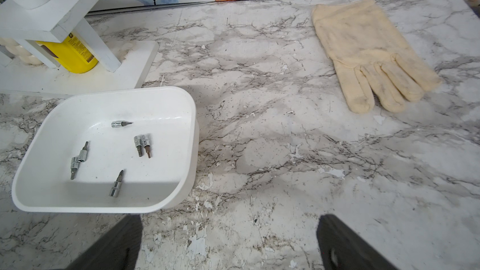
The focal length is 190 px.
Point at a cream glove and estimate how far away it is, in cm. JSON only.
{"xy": [377, 63], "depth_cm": 31.8}
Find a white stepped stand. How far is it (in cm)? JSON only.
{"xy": [47, 22], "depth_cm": 23.9}
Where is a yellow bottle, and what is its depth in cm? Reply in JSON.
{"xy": [70, 52], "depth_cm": 35.6}
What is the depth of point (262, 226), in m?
0.243
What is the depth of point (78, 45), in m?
0.357
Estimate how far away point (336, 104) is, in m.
0.307
